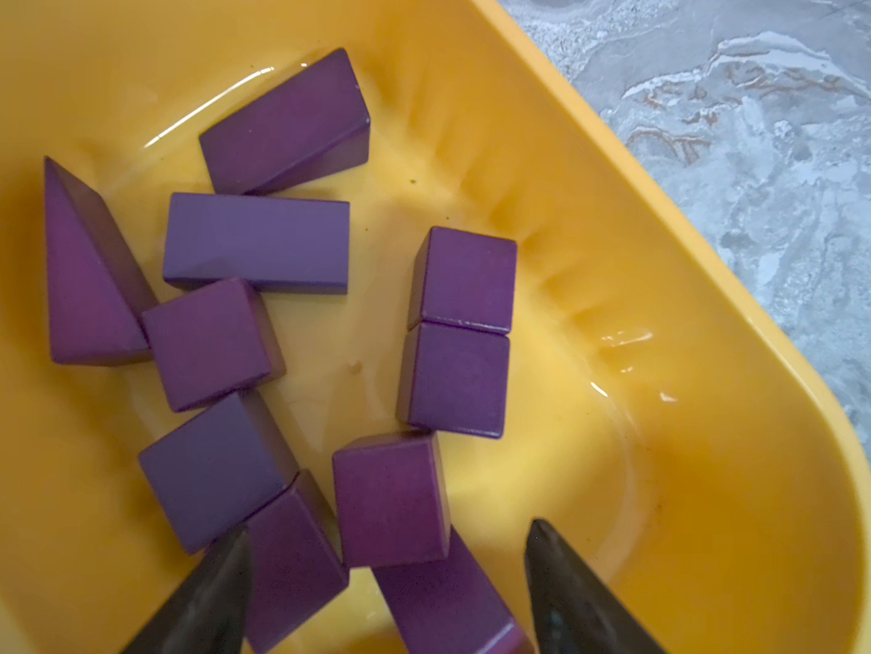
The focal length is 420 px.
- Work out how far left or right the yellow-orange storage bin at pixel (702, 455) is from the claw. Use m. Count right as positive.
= 0.099
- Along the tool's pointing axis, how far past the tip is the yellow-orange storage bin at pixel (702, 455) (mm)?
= 36
